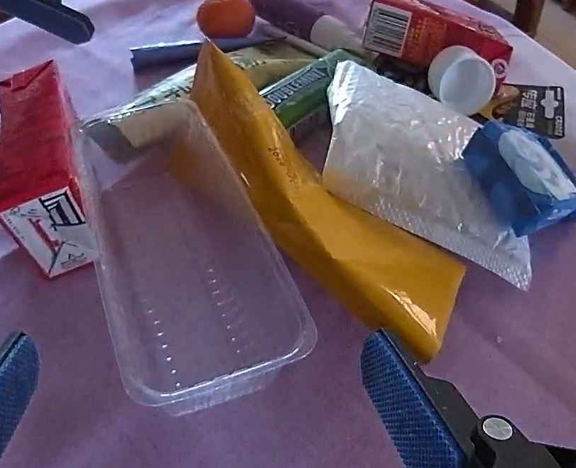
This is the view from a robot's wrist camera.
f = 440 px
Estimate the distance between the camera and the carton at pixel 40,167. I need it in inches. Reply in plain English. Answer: The carton at pixel 40,167 sits about 5.1 in away.
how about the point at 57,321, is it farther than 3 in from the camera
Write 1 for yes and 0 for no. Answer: 1
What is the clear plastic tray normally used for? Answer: holding small items
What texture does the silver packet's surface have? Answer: shiny and wrinkled
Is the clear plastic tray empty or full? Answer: empty
